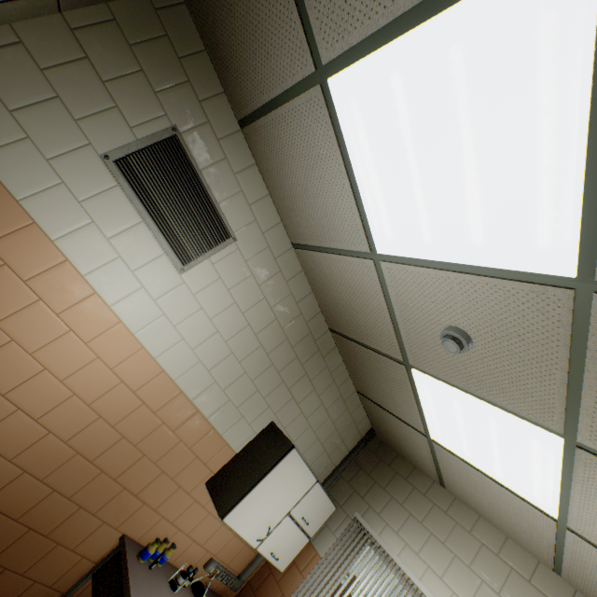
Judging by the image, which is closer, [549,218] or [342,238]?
[549,218]

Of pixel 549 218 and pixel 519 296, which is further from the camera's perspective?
pixel 519 296

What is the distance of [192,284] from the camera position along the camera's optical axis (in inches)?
90.0

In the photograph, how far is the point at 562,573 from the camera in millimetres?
2426

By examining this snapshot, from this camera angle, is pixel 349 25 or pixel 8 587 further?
pixel 8 587

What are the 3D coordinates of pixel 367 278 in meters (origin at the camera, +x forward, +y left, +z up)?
(2.10, -0.48, 0.14)

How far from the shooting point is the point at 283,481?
2695mm

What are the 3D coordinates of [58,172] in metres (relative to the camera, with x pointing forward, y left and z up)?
(1.72, 1.38, 0.73)

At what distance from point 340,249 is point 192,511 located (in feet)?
8.82

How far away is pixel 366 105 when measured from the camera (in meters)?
1.33

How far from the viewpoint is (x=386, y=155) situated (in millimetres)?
1401

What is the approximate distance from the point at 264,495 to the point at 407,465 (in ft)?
6.47

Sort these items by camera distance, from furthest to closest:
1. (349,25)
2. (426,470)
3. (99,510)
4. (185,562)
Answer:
(426,470)
(185,562)
(99,510)
(349,25)

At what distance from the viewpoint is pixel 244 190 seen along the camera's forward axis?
2354 millimetres

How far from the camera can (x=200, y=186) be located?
2.15m

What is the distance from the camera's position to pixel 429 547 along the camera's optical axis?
9.77ft

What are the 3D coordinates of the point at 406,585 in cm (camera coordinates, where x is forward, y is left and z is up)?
(278, -100, -267)

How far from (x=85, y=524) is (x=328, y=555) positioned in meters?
2.41

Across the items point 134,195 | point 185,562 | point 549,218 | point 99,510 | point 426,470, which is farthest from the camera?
point 426,470

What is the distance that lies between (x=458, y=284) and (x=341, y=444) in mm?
2940

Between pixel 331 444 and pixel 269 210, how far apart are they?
9.30 ft

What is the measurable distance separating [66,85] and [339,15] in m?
1.53

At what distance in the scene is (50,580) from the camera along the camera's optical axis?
217cm
